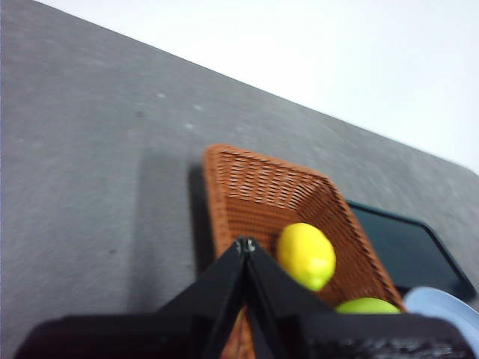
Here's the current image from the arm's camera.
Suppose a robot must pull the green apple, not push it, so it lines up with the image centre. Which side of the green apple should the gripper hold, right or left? left
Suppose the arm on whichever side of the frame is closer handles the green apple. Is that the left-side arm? no
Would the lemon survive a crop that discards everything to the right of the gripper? no
